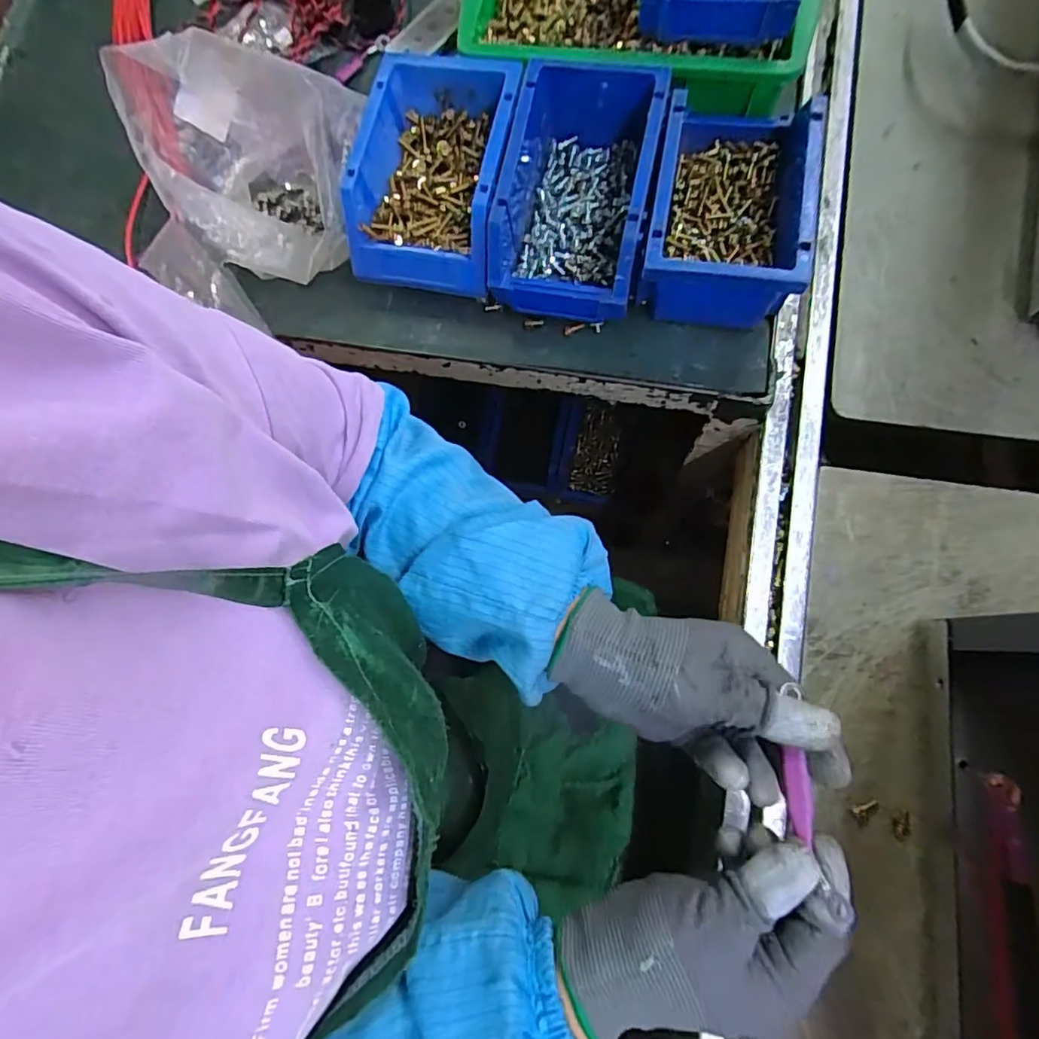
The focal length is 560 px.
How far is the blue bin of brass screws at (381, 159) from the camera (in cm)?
43.0
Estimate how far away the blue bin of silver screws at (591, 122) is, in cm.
41.4
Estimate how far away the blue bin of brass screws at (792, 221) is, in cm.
40.4
